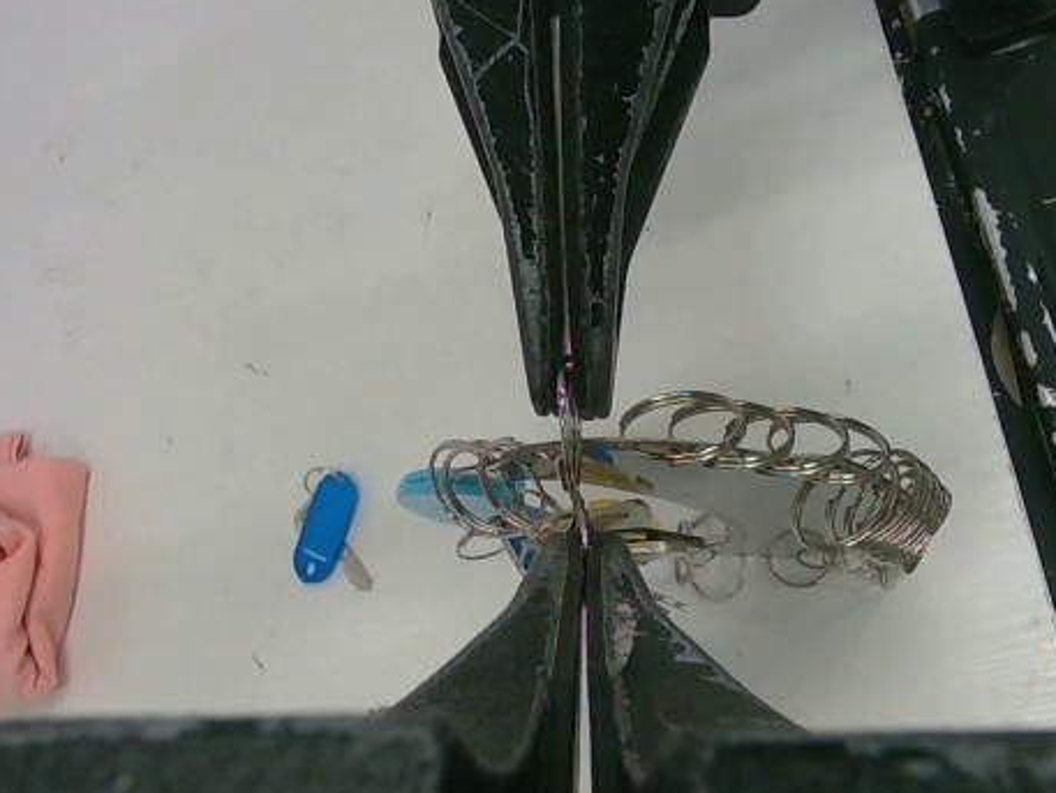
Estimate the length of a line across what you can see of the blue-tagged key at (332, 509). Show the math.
Real size ≈ 4.4 cm
Edge pixels: (332, 470), (332, 574)
Size in the image = 574 - 470 = 104 px
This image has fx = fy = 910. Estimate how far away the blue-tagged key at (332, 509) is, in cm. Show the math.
Distance = focal length * real size / size in the image = 910 * 4.4 / 104 = 38.5 cm
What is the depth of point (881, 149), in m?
0.333
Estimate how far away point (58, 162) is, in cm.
53.1
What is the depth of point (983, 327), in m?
0.303
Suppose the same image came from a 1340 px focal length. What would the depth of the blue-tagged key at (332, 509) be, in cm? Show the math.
Distance = focal length * real size / size in the image = 1340 * 4.4 / 104 = 56.7 cm
